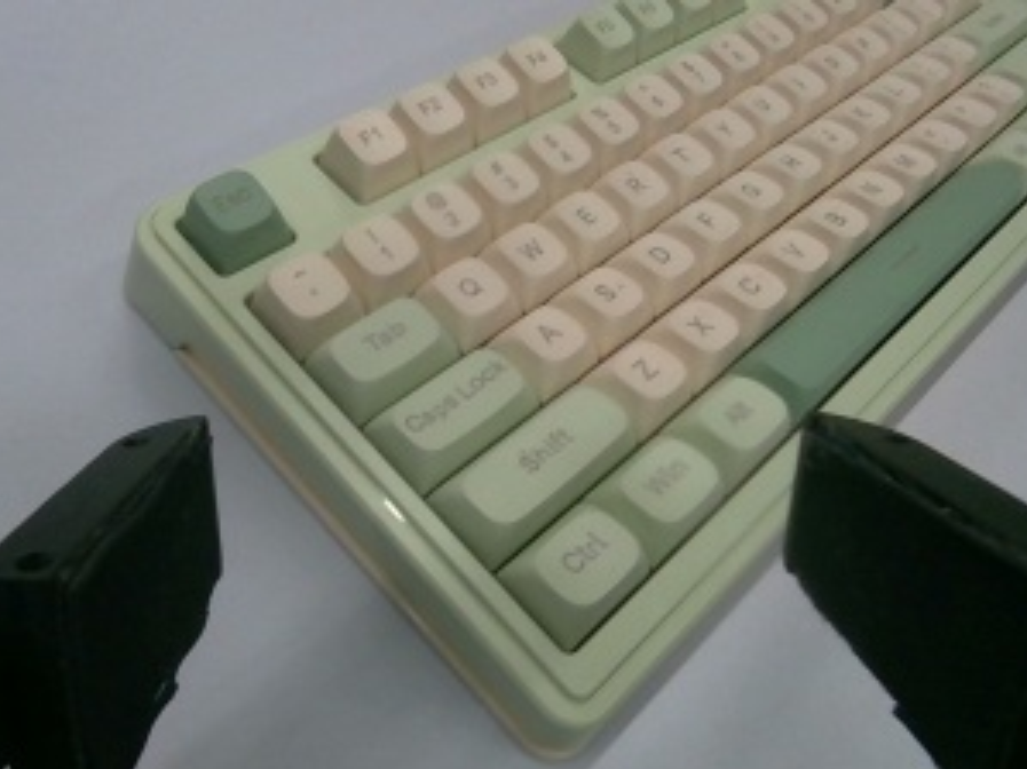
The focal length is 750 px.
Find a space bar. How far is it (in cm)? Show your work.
Position in the image: (836, 327)
Opposite edges: (861, 255), (915, 308)
Span in the image = √((915 - 861)² + (308 - 255)²) = 76 px
Real span ≈ 1.7 cm
Distance = focal length × real span / span in the image = 750 × 1.7 / 76 = 16.8 cm
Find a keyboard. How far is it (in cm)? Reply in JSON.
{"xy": [664, 235], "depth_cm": 17.7}
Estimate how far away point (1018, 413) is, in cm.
19.1
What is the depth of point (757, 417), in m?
0.15
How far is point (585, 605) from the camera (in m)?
0.12
